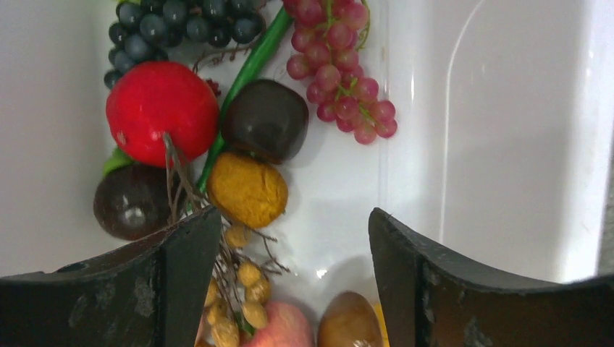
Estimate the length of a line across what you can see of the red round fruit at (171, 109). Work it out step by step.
Real span ~ 7.1 cm
Edges: (109, 125), (216, 99)
Apparent span = sqrt((216 - 109)**2 + (125 - 99)**2) = 110 px
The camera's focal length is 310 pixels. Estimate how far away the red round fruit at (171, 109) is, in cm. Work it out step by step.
Depth = focal length * real span / apparent span = 310 * 7.1 / 110 = 20.0 cm
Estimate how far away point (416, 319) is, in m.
0.084
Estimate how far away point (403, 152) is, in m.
0.267
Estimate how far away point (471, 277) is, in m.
0.068
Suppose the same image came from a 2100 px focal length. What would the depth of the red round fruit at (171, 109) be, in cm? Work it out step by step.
Depth = focal length * real span / apparent span = 2100 * 7.1 / 110 = 135.5 cm
